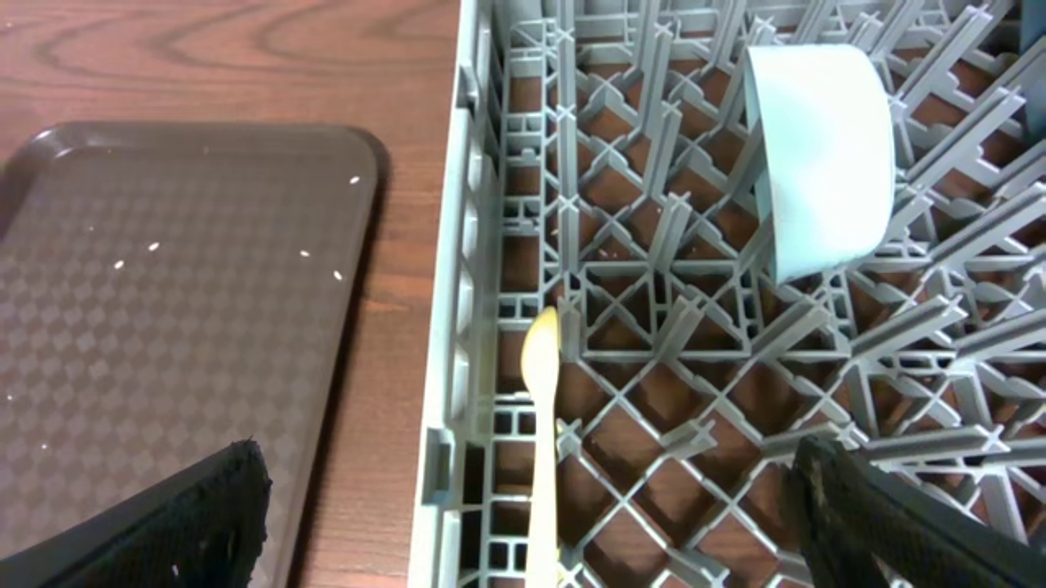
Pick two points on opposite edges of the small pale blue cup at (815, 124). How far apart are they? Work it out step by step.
Physical size ≈ 9.9 cm
Edges: (815, 44), (815, 273)
Apparent size = 273 − 44 = 229 px
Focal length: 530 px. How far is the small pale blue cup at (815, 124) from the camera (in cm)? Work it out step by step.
Distance from the camera = focal length × physical size ÷ apparent size = 530 × 9.9 ÷ 229 = 22.9 cm
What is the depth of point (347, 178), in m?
0.38
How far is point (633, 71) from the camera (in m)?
0.37
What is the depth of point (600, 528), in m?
0.27
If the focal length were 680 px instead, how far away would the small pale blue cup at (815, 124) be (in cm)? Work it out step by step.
Distance from the camera = focal length × physical size ÷ apparent size = 680 × 9.9 ÷ 229 = 29.4 cm
